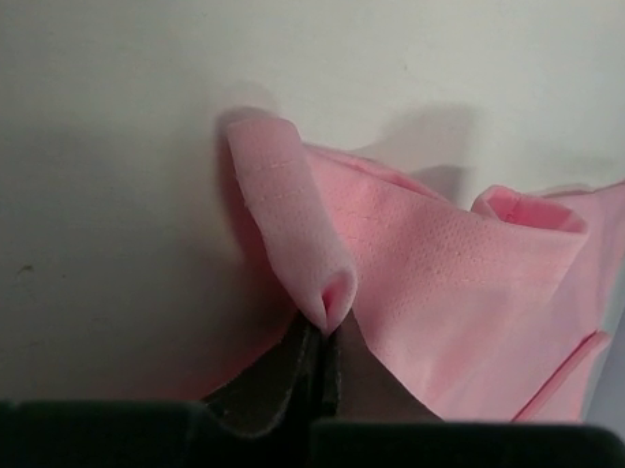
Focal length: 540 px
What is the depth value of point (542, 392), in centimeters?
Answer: 40.0 centimeters
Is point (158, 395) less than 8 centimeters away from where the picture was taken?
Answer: No
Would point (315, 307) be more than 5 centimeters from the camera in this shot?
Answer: Yes
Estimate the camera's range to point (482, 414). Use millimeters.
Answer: 302 millimeters
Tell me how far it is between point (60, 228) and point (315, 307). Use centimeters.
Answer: 5.8 centimeters
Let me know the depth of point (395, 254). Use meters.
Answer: 0.166 meters
